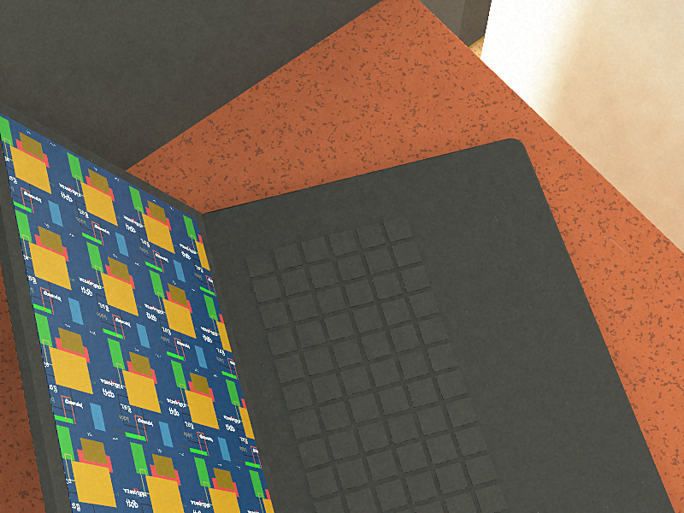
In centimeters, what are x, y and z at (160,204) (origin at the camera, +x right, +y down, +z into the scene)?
(-11.4, -3.3, 75.7)

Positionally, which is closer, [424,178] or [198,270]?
[198,270]

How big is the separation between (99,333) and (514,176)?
32.7 cm

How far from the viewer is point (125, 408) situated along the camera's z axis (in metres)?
0.616

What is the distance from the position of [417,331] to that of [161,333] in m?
0.175

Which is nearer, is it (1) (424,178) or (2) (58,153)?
(2) (58,153)

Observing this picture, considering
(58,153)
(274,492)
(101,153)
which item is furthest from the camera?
(101,153)

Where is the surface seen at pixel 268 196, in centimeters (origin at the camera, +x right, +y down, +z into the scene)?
(-5.0, -4.1, 82.7)

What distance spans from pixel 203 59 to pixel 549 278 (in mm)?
270

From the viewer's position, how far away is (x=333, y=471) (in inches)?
28.76

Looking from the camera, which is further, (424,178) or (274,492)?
(424,178)

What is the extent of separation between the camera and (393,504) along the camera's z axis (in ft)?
2.366

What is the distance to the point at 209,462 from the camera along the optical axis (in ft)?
2.194

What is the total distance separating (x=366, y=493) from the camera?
28.49 inches

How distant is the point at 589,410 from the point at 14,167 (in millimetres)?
375

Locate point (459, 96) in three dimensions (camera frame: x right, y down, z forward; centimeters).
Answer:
(8.4, -11.5, 86.4)

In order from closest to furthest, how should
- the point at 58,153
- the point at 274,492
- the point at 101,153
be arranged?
the point at 58,153 → the point at 274,492 → the point at 101,153

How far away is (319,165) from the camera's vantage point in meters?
0.838

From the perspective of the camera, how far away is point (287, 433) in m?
0.741

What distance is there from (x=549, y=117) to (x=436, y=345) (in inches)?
16.60

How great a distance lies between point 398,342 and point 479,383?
0.057 metres

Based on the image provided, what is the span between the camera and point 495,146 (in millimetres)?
832

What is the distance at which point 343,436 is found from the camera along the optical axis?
2.425 ft
